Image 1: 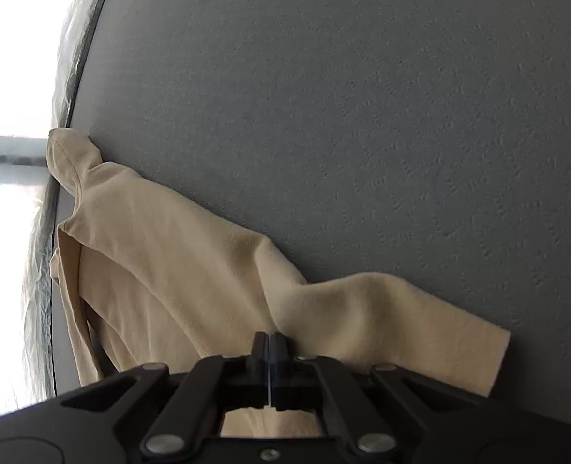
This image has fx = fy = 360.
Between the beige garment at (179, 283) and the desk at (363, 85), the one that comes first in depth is the desk.
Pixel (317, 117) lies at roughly 6.5 inches from the camera.
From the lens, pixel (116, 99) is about 13.7 inches away.
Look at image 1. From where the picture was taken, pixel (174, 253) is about 8.5 inches away.
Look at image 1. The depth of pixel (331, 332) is 4.7 inches.
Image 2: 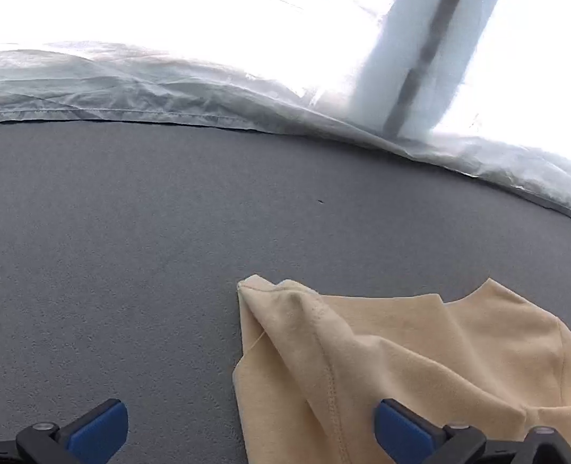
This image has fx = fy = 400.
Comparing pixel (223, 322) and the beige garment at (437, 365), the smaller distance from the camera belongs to the beige garment at (437, 365).
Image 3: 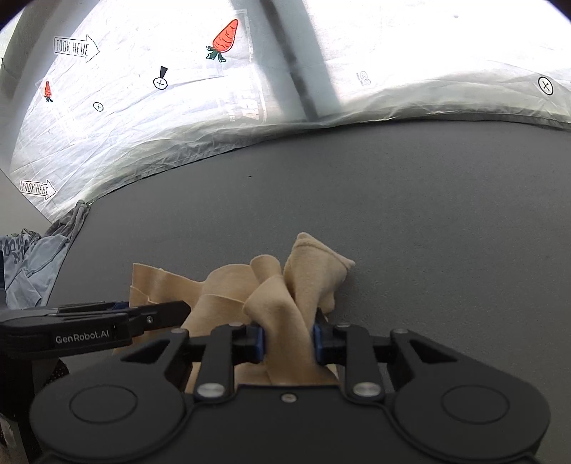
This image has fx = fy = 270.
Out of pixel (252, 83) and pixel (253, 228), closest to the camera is pixel (253, 228).
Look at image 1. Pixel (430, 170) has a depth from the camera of 5.0 inches.
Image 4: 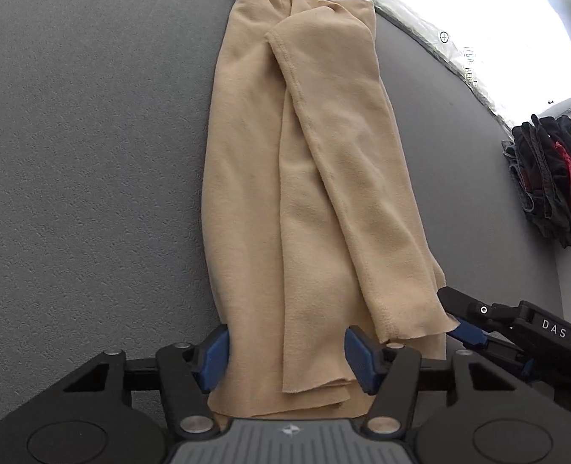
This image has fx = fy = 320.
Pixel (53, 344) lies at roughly 4.3 inches from the camera.
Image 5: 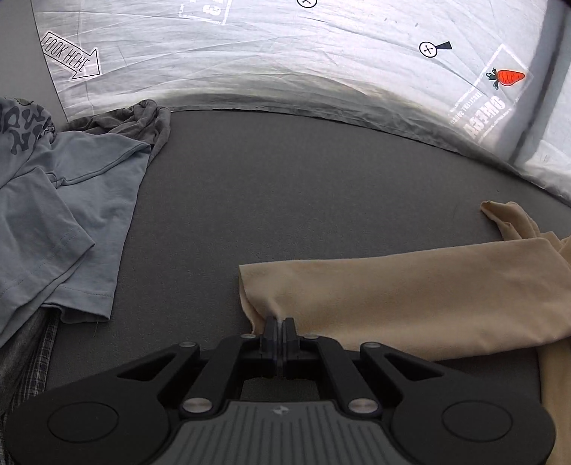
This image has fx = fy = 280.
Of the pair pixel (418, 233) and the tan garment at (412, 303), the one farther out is pixel (418, 233).
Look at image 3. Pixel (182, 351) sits 3.1 inches from the camera.
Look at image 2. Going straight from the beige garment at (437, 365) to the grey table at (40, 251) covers 8.2 inches.
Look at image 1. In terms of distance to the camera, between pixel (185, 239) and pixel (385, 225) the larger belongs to pixel (185, 239).
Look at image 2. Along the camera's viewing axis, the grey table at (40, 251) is 7.4 inches out.
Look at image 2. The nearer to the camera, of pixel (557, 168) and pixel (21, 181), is pixel (21, 181).
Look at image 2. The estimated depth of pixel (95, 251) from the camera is 7.7 inches.
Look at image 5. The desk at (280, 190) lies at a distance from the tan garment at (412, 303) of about 6.6 inches.
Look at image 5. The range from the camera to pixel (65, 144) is 9.4 inches.
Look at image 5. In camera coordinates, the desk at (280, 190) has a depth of 11.1 inches.
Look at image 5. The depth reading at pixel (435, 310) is 6.7 inches.
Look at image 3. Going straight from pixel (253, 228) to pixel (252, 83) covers 8.5 inches.
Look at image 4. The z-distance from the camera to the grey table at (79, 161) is 5.7 inches.
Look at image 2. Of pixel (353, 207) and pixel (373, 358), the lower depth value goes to pixel (373, 358).
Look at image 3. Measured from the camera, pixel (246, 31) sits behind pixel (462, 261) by 3.3 inches.
